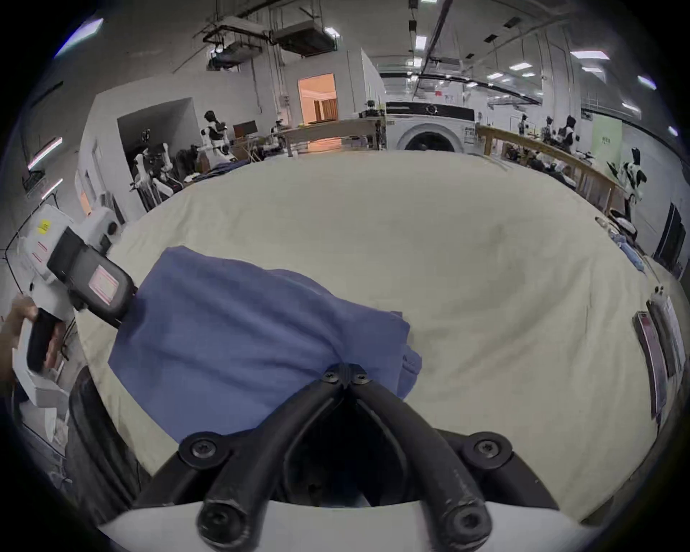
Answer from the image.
Pixel (x=303, y=207) is at a depth of 32.3 centimeters.
In this image, the depth of pixel (x=357, y=219) is roughly 26.9 centimeters.
The segment joining pixel (x=194, y=148) and pixel (x=357, y=219) has a length of 468.7 centimeters.
The distance from the camera to pixel (x=506, y=280) is 16.1 centimeters.
Measured from the camera, pixel (x=394, y=245) is 21.7 centimeters away.
The photo places pixel (x=194, y=148) at a depth of 283.9 centimeters.
The real-world distance between pixel (x=394, y=245) and pixel (x=506, y=280) is approximately 12.5 centimeters.
